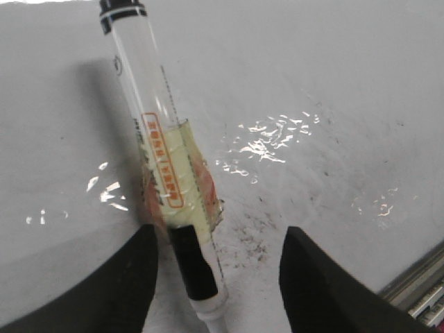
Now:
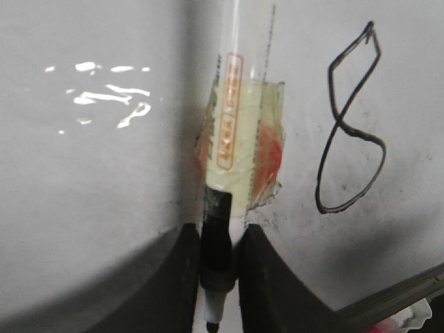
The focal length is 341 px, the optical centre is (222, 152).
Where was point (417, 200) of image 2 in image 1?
[408, 165]
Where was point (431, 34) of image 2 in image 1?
[349, 21]
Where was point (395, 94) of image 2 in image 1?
[338, 79]
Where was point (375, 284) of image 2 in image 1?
[403, 259]
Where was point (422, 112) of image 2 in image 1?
[372, 87]
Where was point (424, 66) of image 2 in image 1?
[354, 48]
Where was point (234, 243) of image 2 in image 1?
moved
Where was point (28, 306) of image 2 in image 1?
out of view
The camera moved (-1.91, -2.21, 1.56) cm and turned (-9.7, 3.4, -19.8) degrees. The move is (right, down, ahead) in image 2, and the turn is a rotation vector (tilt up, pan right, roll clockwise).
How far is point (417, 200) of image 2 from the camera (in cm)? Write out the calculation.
Same point in image 1: (408, 165)
Lens distortion: small
With the camera's turn undone = (408, 165) rotated by (9.7, -3.4, 19.8) degrees = (377, 166)
Disparity in x = 377 - 417 = -40 px
Pixels from centre = 377 - 222 = 155 px
Depth = (focal length * move right - pixels from centre * move ahead) / disparity = (341 * (-1.91) - 155 * 1.56) / (-40) = (-651.31 - 241.8) / (-40) = -893.11 / (-40) = 22.3 cm
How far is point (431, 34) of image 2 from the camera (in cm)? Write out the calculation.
Same point in image 1: (349, 21)
Lens distortion: small
With the camera's turn undone = (349, 21) rotated by (9.7, -3.4, 19.8) degrees = (383, 7)
Disparity in x = 383 - 431 = -48 px
Pixels from centre = 383 - 222 = 161 px
Depth = (focal length * move right - pixels from centre * move ahead) / disparity = (341 * (-1.91) - 161 * 1.56) / (-48) = (-651.31 - 251.16) / (-48) = -902.47 / (-48) = 18.8 cm
